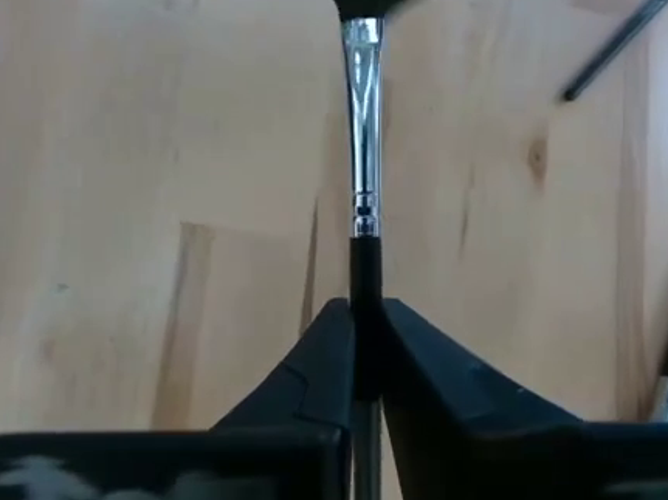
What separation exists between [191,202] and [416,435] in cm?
11.4

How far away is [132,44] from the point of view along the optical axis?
0.547 feet

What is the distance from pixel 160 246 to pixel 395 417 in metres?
0.102

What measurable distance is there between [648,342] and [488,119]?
10.2 centimetres

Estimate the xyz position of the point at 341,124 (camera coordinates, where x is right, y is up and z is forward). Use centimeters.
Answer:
(0.3, 4.5, 17.8)

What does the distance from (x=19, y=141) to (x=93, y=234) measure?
1.50 inches

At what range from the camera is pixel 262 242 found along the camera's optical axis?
167 millimetres

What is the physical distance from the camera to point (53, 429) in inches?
5.84

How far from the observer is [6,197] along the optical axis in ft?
0.507

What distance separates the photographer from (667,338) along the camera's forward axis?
0.190 meters

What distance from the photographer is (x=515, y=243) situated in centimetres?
18.4

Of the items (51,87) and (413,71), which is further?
(413,71)

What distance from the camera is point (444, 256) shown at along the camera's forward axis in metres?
0.179

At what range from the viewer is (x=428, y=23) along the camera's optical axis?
0.189 meters

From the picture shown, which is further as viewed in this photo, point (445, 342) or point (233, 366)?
point (233, 366)

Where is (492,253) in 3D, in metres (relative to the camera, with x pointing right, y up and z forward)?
(0.057, -0.001, 0.182)

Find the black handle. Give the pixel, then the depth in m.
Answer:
(364,267), 0.099 m

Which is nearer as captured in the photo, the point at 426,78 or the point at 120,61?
the point at 120,61
